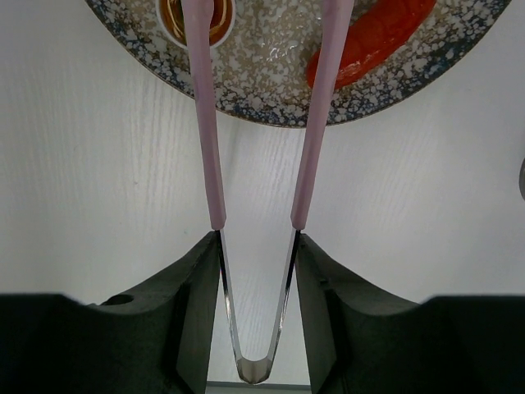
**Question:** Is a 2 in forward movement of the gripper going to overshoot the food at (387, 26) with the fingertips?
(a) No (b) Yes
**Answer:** a

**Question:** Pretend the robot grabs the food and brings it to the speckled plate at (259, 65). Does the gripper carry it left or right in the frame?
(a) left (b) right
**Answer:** a

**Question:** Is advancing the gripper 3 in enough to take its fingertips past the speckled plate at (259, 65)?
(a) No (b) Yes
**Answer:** a

